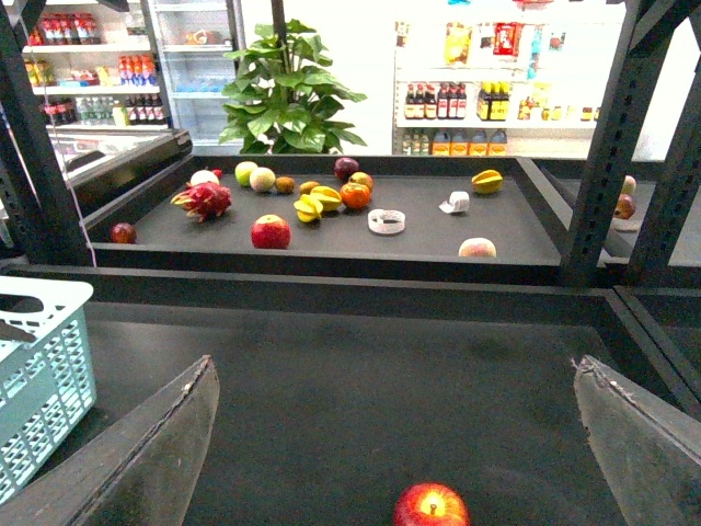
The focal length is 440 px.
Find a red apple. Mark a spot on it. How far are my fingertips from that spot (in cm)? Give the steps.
Where the fingertips would meet: pixel (385, 366), depth: about 10.0 cm
Red apple: pixel (429, 506), depth: about 44.4 cm
Ahead = object depth - fingertip depth = 44.4 - 10.0 = 34.4 cm
Right of the fingertips: about 7.3 cm
Down from the fingertips: about 22.2 cm
Distance = sqrt(ahead^2 + right^2 + down^2) = sqrt(34.4^2 + 7.3^2 + 22.2^2) = 41.6 cm
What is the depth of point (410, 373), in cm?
69.6
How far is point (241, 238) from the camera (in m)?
1.113
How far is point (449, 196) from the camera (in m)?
1.319
